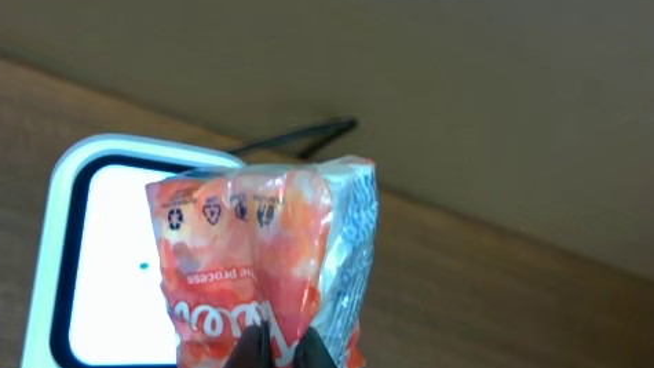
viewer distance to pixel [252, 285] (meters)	0.08
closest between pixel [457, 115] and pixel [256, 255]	pixel [256, 255]
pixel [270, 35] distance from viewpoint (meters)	0.25
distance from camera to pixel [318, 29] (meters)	0.25
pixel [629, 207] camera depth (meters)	0.39
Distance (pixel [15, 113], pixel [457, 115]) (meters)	0.28
